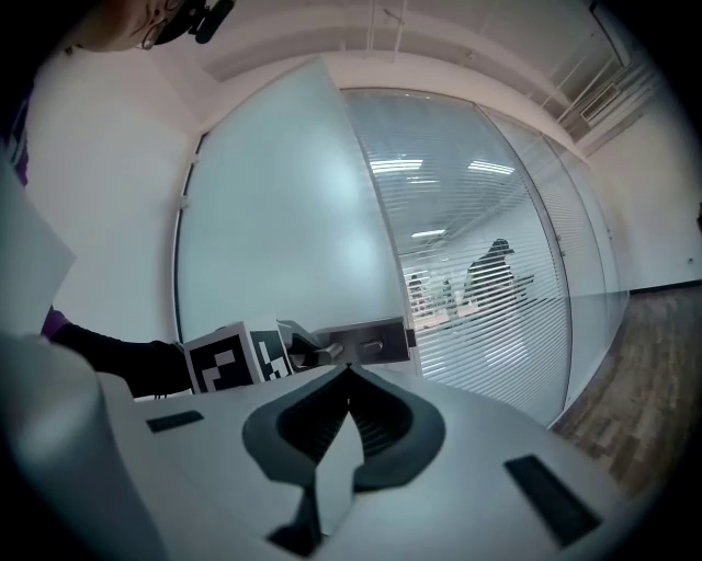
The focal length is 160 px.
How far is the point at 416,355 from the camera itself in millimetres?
511

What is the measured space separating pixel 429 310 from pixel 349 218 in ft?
1.461

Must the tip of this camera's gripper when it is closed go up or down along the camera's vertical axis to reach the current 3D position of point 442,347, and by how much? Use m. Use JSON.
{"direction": "down", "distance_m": 0.183}

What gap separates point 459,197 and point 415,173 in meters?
0.222

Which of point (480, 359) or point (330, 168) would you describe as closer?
point (480, 359)

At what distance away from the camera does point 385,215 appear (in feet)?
1.897

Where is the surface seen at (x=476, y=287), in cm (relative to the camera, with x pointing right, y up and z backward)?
(49.3, -1.9, -55.8)

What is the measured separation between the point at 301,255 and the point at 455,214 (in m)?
0.648

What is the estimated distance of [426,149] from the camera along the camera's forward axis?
2.108 feet

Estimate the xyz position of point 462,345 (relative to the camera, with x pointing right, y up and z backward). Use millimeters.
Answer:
(417, -236, -530)

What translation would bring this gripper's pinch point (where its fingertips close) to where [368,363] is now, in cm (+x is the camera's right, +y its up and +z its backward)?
(3.5, -7.8, -14.7)

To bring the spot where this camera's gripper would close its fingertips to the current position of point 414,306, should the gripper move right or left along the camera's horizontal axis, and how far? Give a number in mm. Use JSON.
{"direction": "right", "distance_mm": 225}

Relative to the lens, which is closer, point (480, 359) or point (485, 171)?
point (480, 359)

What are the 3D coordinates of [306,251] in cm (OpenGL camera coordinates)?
(-16.1, 11.3, -58.0)

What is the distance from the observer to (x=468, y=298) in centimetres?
55.3

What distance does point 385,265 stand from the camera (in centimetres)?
56.8

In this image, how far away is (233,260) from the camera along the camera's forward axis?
0.571 metres

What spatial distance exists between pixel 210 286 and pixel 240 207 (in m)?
0.358

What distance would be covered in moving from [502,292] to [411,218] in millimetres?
501

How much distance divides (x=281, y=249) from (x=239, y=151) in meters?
0.677

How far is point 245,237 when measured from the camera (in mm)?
583

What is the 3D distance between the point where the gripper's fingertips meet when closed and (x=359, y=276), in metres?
0.470

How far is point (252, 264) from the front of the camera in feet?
1.866

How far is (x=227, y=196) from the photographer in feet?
1.999
